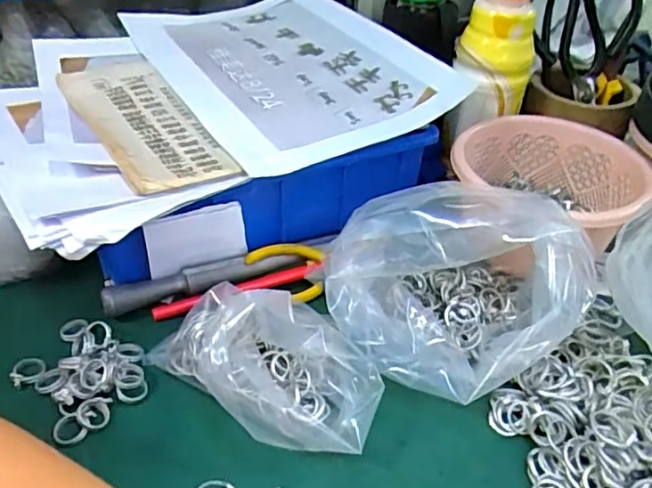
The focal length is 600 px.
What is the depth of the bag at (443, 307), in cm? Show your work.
Endpoints: (324, 292), (596, 292)
True size ≈ 17.5 cm
Apparent size = 596 - 324 = 272 px
Distance = focal length * true size / apparent size = 600 * 17.5 / 272 = 38.6 cm
